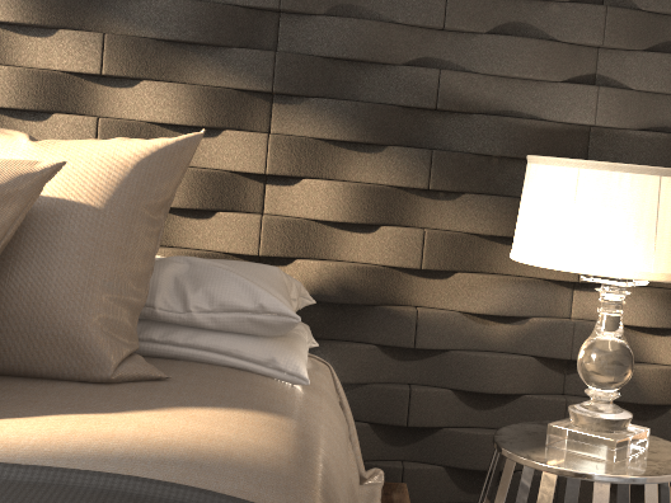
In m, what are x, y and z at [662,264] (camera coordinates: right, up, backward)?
(0.65, -0.03, -2.17)

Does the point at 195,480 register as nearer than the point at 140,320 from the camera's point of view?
Yes

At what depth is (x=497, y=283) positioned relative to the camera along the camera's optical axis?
109 inches

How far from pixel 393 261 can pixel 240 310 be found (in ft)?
1.87

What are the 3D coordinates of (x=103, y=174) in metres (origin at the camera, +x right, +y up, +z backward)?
(-0.43, 0.14, -2.16)

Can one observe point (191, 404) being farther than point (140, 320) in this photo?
No

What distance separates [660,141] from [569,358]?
595 millimetres

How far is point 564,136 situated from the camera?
9.09ft

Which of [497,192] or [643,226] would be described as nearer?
[643,226]

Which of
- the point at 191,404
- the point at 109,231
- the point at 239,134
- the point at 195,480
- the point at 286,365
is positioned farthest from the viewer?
the point at 239,134

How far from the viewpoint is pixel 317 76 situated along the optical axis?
2.74 m

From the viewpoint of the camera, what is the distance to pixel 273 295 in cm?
235

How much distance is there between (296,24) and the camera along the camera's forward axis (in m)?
2.75

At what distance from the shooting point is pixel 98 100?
2.77 m

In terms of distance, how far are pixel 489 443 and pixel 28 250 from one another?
1.29 metres

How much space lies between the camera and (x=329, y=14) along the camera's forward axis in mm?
2733

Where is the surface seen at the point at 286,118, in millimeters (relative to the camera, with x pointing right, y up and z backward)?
(-117, 326, -2769)

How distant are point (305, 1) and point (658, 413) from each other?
1375mm

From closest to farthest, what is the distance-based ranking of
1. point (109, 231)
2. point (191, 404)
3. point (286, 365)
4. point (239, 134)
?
point (191, 404) → point (109, 231) → point (286, 365) → point (239, 134)

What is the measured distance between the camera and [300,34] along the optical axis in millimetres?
2745

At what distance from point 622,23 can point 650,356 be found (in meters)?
0.86

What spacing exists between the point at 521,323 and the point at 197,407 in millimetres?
1104

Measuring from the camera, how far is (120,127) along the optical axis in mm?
2737
